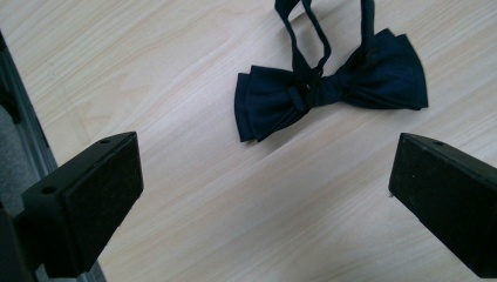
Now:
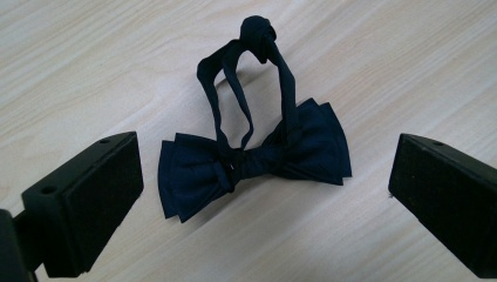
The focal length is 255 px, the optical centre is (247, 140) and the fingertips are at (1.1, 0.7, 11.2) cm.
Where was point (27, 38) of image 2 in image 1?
out of view
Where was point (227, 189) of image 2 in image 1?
[302, 111]
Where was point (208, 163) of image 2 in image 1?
[282, 91]
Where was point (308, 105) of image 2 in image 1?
[384, 35]
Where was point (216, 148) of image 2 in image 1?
[291, 76]
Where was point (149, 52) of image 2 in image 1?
out of view
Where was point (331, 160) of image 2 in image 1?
[407, 87]
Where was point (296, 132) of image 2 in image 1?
[374, 54]
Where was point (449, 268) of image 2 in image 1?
out of view
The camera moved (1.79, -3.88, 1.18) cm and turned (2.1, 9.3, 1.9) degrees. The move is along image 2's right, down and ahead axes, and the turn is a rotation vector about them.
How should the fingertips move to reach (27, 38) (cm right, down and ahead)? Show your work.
Same point in image 1: out of view, so can't triangulate
Estimated depth ≈ 18.1 cm
Right of the camera ≈ -15.8 cm
Down from the camera ≈ -7.3 cm
From the fingertips = (right, down, depth) − fingertips = (-15.8, -7.3, 18.1) − (1.1, 0.7, 11.2) = (-16.9, -8.0, 6.9) cm
Would closing now pinch that exact spot? no
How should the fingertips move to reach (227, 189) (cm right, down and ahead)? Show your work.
Same point in image 1: (302, 111)
Lens distortion: small
With the camera's turn undone = (302, 111) rotated by (-2.1, -9.3, -1.9) degrees = (259, 120)
Parallax in y = 120 − 189 = -69 px
Pixels from centre = 120 − 140 = -20 px
Depth = (focal length × move down − pixels from centre × move ahead) / parallax = (255 × (-3.88) − (-20) × 1.18) / (-69) = (-989.4 − (-23.6)) / (-69) = -965.8 / (-69) = 14.0 cm
Right of the camera = (x − centre x) × depth / focal length = (227 − 247) × 14.0 / 255 = -1.1 cm
Down from the camera = (y − centre y) × depth / focal length = (189 − 140) × 14.0 / 255 = 2.7 cm
From the fingertips = (right, down, depth) − fingertips = (-1.1, 2.7, 14.0) − (1.1, 0.7, 11.2) = (-2.2, 2.0, 2.8) cm
Would closing now pinch that exact spot? no
